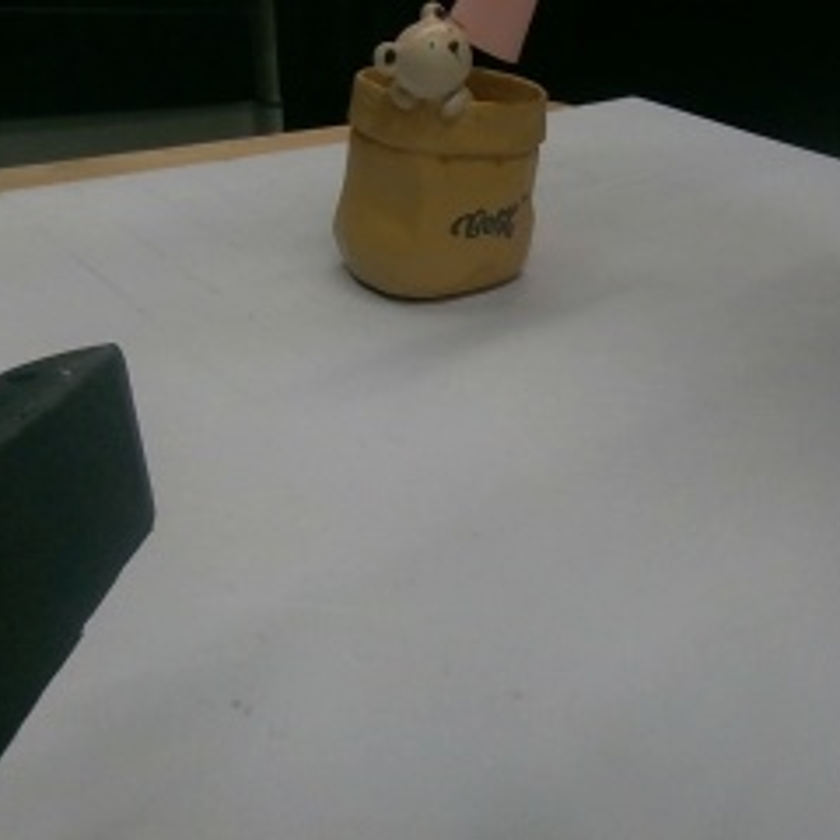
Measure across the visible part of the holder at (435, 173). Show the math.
True size ≈ 7.4 cm
Edge pixels: (349, 141), (536, 166)
Size in the image = √((536 − 349)² + (166 − 141)²) = 189 px
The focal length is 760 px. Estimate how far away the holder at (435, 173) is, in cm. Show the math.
Depth = focal length × true size ÷ size in the image = 760 × 7.4 ÷ 189 = 29.8 cm
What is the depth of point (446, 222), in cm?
29.1
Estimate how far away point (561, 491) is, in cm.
22.1
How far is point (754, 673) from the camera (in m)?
0.174
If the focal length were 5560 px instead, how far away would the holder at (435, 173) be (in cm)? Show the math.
Depth = focal length × true size ÷ size in the image = 5560 × 7.4 ÷ 189 = 217.7 cm
